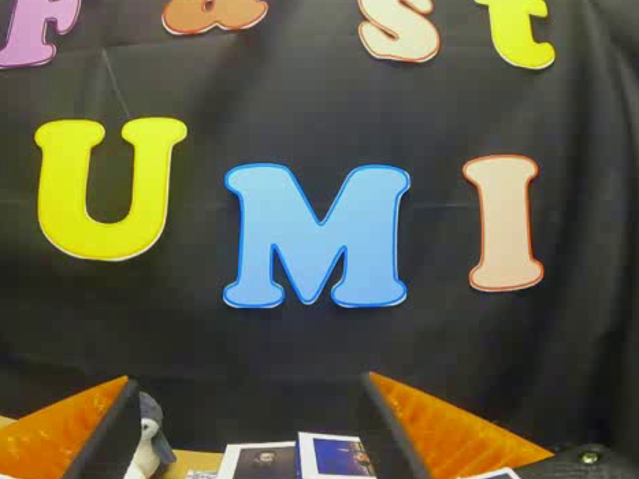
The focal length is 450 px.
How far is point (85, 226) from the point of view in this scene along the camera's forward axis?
2.558ft

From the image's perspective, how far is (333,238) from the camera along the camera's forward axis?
81.2cm

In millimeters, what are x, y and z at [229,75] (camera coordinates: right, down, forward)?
(-167, -359, 794)

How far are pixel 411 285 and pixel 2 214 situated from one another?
0.843 m

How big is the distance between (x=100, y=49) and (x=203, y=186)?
0.416 metres

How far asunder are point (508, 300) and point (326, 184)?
44.8cm

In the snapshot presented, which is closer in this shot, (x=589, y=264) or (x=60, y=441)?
(x=60, y=441)

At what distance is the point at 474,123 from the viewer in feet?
2.719

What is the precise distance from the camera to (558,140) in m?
0.838

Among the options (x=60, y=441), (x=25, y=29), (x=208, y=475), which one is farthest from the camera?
(x=25, y=29)

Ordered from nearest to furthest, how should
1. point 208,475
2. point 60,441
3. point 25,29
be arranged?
point 60,441
point 208,475
point 25,29

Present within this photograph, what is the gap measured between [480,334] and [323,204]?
429mm

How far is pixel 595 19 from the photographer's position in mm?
825

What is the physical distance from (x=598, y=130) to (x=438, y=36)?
0.425 m

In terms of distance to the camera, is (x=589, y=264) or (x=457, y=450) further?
(x=589, y=264)

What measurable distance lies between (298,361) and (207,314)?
20.0 centimetres

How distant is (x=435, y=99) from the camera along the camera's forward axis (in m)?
0.822

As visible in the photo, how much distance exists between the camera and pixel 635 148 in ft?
2.674

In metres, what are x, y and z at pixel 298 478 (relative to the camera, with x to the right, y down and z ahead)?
(-0.015, 0.393, 0.559)

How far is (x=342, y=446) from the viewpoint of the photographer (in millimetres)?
643

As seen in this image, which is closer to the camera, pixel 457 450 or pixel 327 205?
pixel 457 450

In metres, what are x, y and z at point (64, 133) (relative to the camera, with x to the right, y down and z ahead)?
(-0.506, -0.240, 0.771)

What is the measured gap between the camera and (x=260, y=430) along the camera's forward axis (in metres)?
0.813
